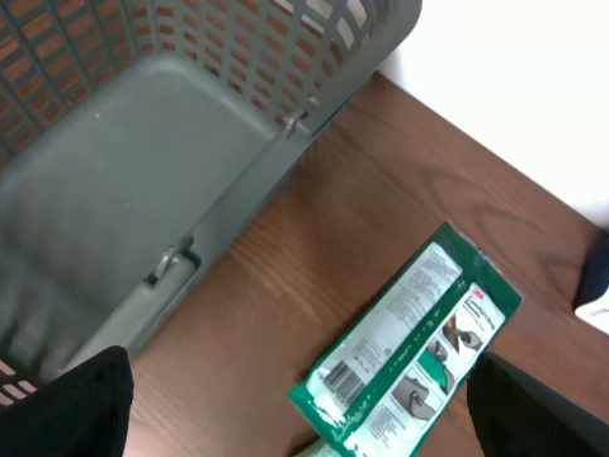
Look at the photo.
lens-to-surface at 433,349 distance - 18.2in
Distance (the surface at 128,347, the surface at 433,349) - 14.6in
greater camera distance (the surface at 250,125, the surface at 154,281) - the surface at 250,125
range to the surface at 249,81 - 18.8in
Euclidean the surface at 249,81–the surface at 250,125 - 2.2in
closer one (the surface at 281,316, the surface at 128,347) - the surface at 128,347
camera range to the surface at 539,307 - 20.8in
